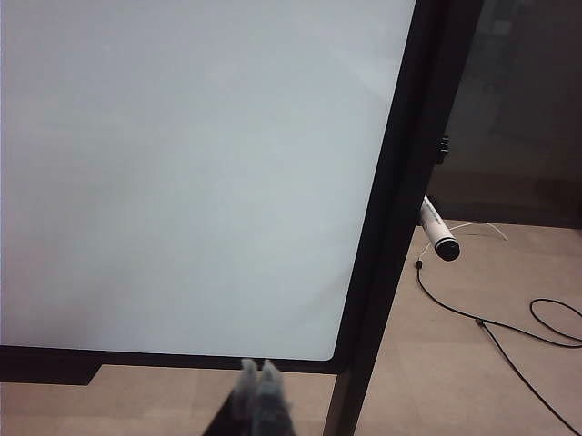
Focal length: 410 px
**Question:** the depth at the point at (456, 190), in millimetres? Tell me briefly.
**Answer:** Roughly 2265 mm from the viewpoint.

**Question:** Estimate how far the whiteboard seen at (183, 163) lies from the white pen seen at (436, 232) in the physical scene. (in millimetres) Tell me briefly.
**Answer:** Looks like 190 mm.

**Question:** So which is further, the white pen seen at (436, 232) or the point at (467, 127)? Tell me briefly.
**Answer:** My answer is the point at (467, 127).

**Question:** Depth to the whiteboard seen at (183, 163), please. (in millimetres) Tell me briefly.
**Answer:** The depth is 303 mm.

**Question:** If you stretched a string from the point at (470, 40) straight to the point at (467, 127), how long would it be, in millimetres? Tell me briefly.
**Answer:** The distance is about 2019 mm.

**Question:** Of the point at (135, 352) and the point at (568, 232), which lies nearer to the camera? Tell me briefly.
**Answer:** The point at (135, 352) is the nearer one.

